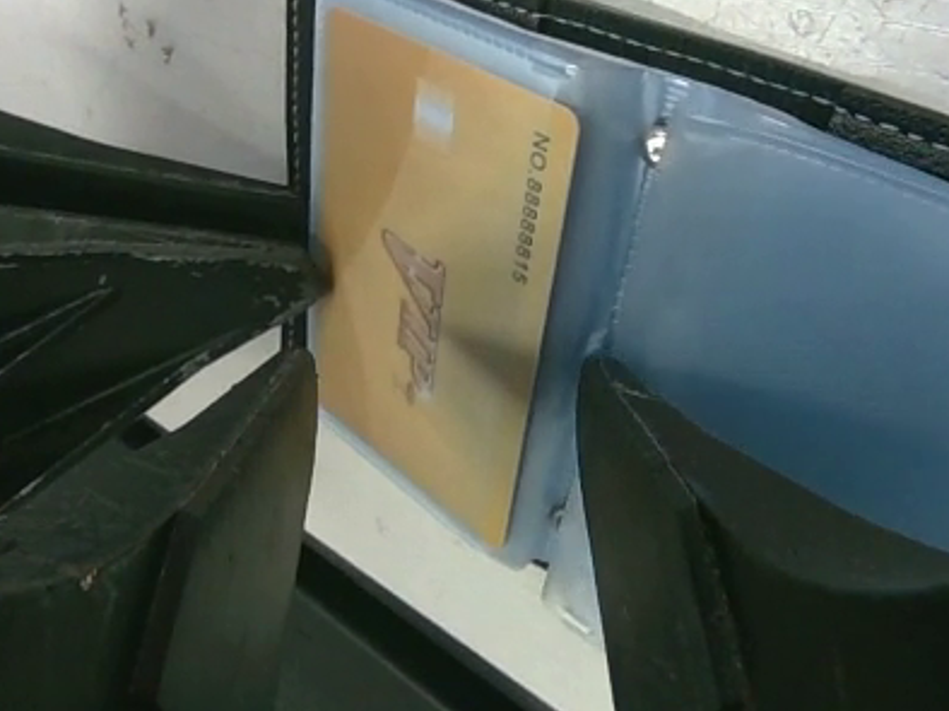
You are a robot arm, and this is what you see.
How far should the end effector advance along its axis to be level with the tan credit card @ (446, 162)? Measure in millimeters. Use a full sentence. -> The fingertips would come level with the tan credit card after a forward move of 25 mm.
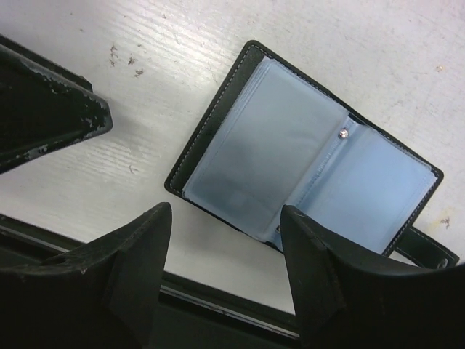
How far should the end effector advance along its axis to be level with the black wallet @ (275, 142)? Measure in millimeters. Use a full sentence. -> The fingertips would come level with the black wallet after a forward move of 45 mm.
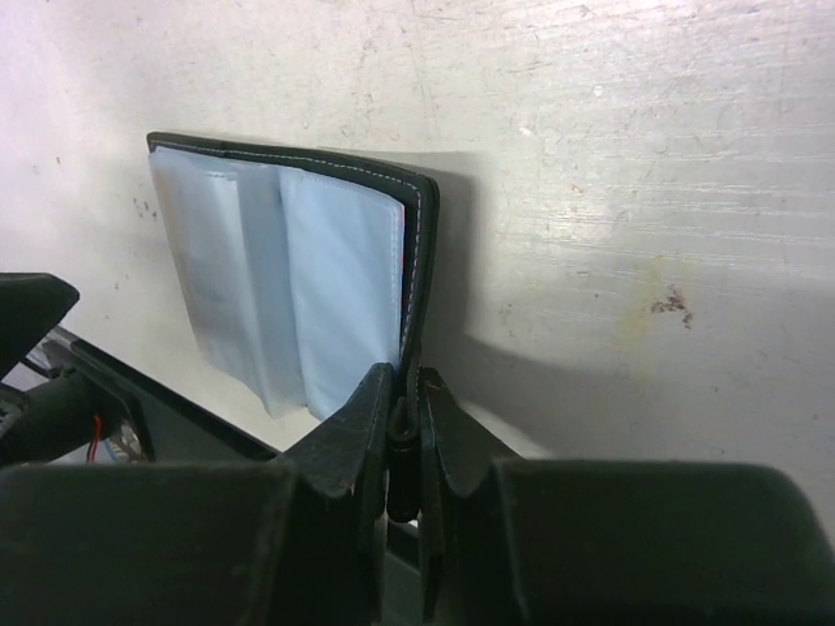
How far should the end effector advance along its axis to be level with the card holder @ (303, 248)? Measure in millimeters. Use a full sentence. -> The fingertips would come level with the card holder after a forward move of 39 mm.
